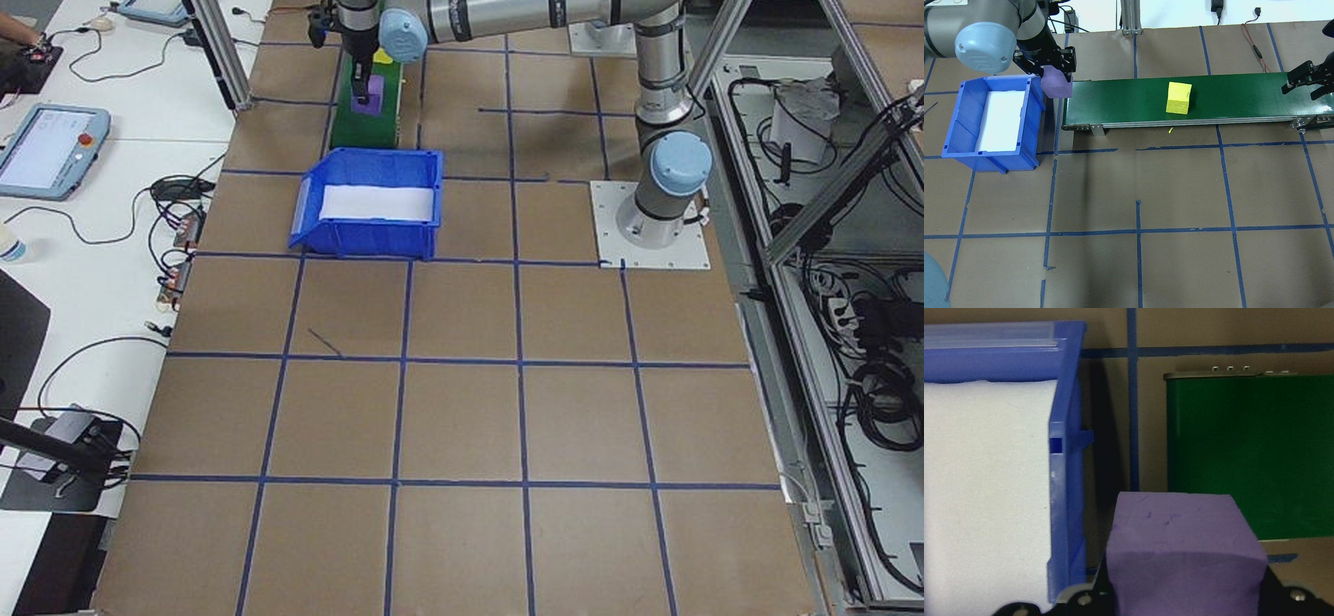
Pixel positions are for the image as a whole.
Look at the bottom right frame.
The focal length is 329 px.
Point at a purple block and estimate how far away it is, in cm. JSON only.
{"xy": [1183, 553], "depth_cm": 13.2}
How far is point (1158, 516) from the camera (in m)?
0.159
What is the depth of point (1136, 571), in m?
0.132
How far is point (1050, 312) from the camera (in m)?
0.347
